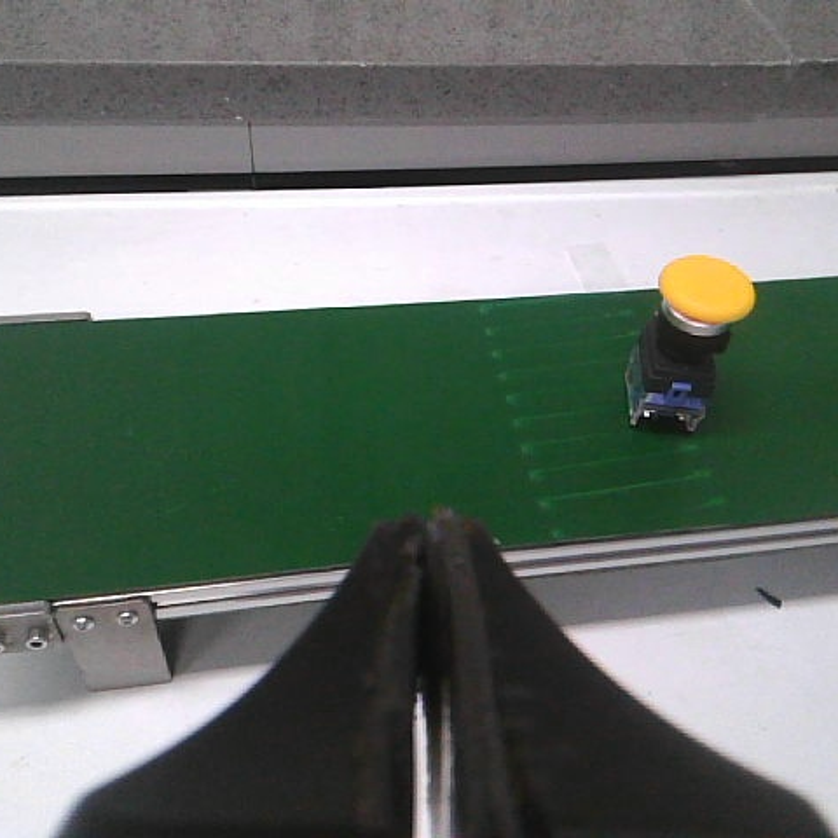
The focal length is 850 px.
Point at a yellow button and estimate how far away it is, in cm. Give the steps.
Location: (707, 288)
Edge pixels: (660, 289), (753, 289)
Size in pixels = 753 - 660 = 93 px
True size ≈ 3.7 cm
Depth = focal length × true size / size in pixels = 850 × 3.7 / 93 = 33.8 cm
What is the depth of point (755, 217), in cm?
62.5
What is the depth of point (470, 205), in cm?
61.4
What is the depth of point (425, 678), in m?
0.102
